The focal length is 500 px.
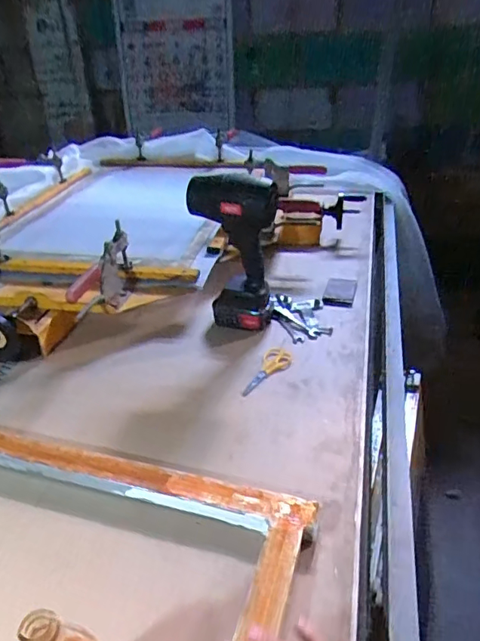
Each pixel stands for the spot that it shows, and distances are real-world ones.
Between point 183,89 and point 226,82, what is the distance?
0.636 ft

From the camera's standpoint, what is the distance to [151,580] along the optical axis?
1.818ft

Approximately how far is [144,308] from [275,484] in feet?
1.459

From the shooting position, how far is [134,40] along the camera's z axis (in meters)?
1.973

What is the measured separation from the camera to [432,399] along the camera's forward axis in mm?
1907

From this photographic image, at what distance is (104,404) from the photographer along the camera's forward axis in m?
0.803

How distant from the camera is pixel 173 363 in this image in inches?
35.26

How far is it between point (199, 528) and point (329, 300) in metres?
0.556

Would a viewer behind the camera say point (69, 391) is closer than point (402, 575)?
No

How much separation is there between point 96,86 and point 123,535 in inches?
77.82

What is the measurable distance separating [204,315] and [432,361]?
1179 mm

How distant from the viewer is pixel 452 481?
1749 millimetres

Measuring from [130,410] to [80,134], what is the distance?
183.0cm

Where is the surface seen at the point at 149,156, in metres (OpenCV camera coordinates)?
(-0.292, -0.529, 1.633)

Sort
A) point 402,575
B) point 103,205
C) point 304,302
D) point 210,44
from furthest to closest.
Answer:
point 210,44, point 103,205, point 304,302, point 402,575

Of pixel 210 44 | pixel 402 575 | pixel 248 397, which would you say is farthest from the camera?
pixel 210 44

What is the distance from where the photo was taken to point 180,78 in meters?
2.101

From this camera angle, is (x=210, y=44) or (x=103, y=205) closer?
(x=103, y=205)

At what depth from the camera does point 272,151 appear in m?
1.631

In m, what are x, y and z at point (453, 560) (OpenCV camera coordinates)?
(0.609, 0.685, 1.442)

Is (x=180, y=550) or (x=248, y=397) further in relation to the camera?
(x=248, y=397)

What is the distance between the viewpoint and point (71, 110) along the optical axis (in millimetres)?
2159

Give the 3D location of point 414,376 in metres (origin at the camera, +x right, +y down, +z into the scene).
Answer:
(0.372, 0.120, 1.075)
